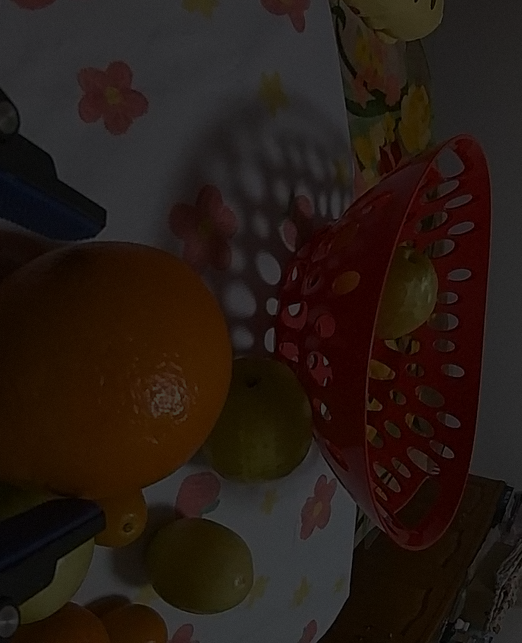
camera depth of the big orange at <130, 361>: 104 millimeters.
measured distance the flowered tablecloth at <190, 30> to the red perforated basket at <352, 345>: 176 millimeters.
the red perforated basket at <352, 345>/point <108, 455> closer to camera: Point <108, 455>.
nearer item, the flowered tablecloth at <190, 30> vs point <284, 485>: The flowered tablecloth at <190, 30>.
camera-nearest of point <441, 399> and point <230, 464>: Point <230, 464>.
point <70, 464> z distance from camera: 99 millimeters.
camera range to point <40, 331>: 97 millimeters.
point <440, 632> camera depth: 1355 millimeters.
